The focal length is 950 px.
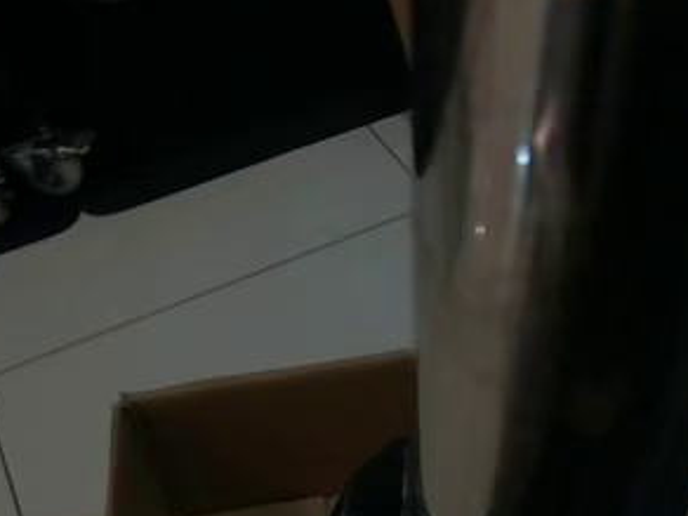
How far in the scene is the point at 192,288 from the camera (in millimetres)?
975

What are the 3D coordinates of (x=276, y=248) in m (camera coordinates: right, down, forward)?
(-0.069, -0.009, 1.003)

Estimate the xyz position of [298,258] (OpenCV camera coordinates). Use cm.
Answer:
(-4.6, 0.1, 98.9)

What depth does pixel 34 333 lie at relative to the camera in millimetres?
952

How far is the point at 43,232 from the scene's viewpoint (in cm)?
106.3

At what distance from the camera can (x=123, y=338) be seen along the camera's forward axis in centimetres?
93.3

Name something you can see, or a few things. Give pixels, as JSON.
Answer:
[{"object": "shiny tube", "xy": [632, 192]}]

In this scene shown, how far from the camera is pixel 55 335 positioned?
94.6 cm

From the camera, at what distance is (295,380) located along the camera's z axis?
665 mm

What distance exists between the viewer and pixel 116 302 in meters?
0.97

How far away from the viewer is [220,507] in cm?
75.6
